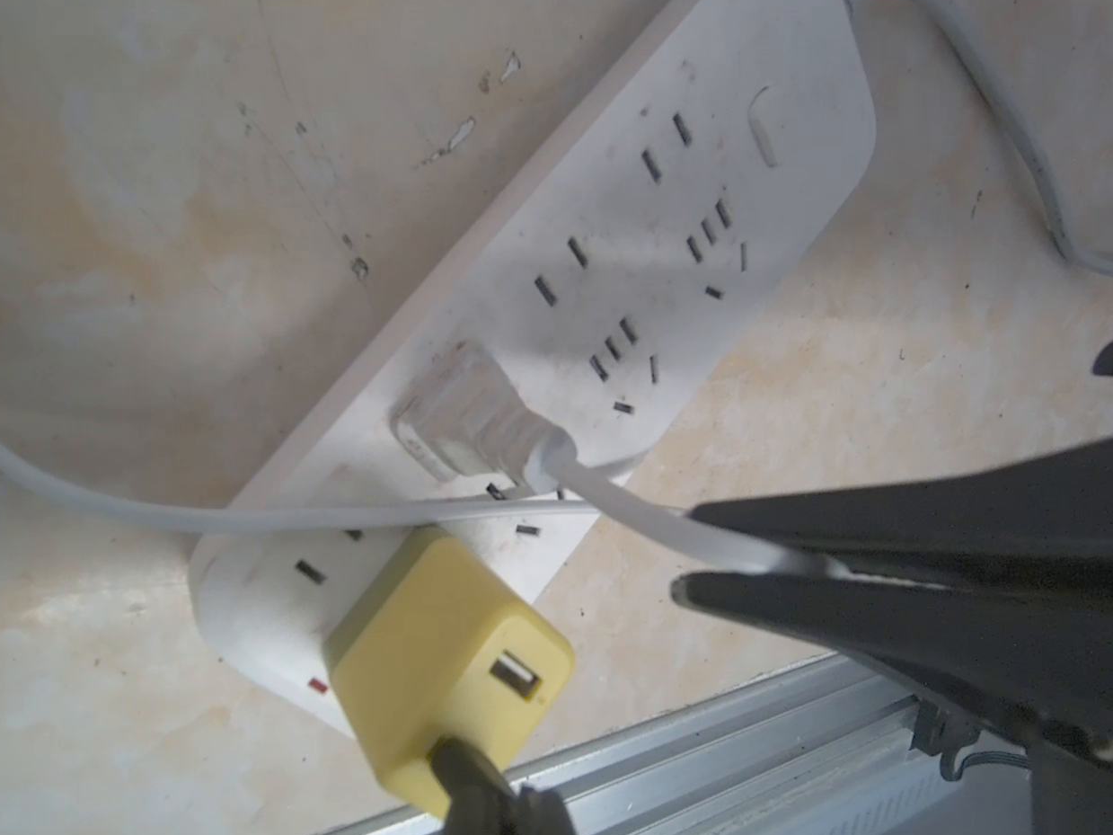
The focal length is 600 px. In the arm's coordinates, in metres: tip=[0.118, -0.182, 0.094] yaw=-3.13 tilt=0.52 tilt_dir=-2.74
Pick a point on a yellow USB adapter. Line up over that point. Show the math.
Yellow USB adapter: at (446, 657)
Where the gripper would land: (403, 671)
Gap right in the image ≈ 0.008 m
Gap up in the image ≈ 0.003 m
Image right, in the arm's axes = (cos(yaw), sin(yaw)) = (cos(-3.13), sin(-3.13)) = (-1.000, -0.012)
Image up, in the arm's axes = (-sin(yaw), cos(yaw)) = (0.012, -1.000)
Move = gap right × image right + gap up × image up = 0.008 × (-1.000, -0.012) + 0.003 × (0.012, -1.000) = (-0.008, -0.003) m
Goal = tip + move = (0.118, -0.182) + (-0.008, -0.003) = (0.110, -0.185) m
Distance to move = √((-0.008)² + (-0.003)²) = 0.009 m
Lined up to begin with (within 0.02 m)? 0.009 < 0.02, so yes
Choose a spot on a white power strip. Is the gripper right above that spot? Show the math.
White power strip: at (679, 199)
Where the gripper would land: (403, 671)
Gap right in the image ≈ 0.092 m
Gap up in the image ≈ 0.089 m
Image right, in the arm's axes = (cos(yaw), sin(yaw)) = (cos(-3.13), sin(-3.13)) = (-1.000, -0.012)
Image up, in the arm's axes = (-sin(yaw), cos(yaw)) = (0.012, -1.000)
Move = gap right × image right + gap up × image up = 0.092 × (-1.000, -0.012) + 0.089 × (0.012, -1.000) = (-0.091, -0.090) m
Goal = tip + move = (0.118, -0.182) + (-0.091, -0.090) = (0.027, -0.272) m
Distance to move = √((-0.091)² + (-0.090)²) = 0.128 m
Lined up (within 0.02 m)? 0.128 ≥ 0.02, so no
